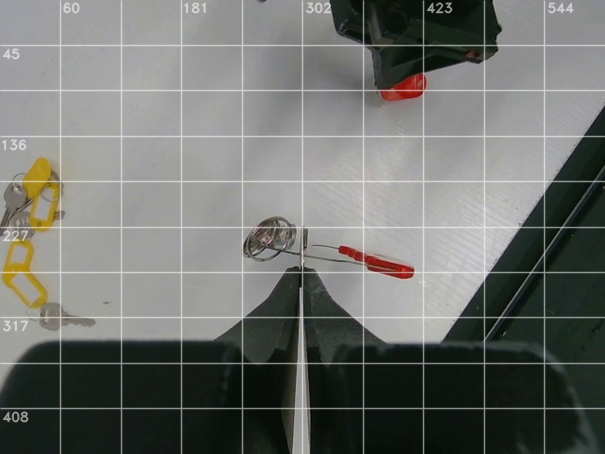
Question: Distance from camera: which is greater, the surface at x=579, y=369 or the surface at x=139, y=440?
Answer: the surface at x=579, y=369

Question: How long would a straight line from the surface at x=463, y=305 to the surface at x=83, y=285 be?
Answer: 34.7 cm

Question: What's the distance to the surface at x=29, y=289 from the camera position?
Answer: 34.5 cm

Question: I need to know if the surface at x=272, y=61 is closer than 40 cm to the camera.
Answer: yes

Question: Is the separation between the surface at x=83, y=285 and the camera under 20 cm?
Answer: no

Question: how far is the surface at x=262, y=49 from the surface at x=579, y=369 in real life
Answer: 39.2 cm

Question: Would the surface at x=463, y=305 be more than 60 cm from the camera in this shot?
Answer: no

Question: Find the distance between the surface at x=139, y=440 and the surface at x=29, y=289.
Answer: 40.2 cm

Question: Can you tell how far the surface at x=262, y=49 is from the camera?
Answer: 33.3 cm

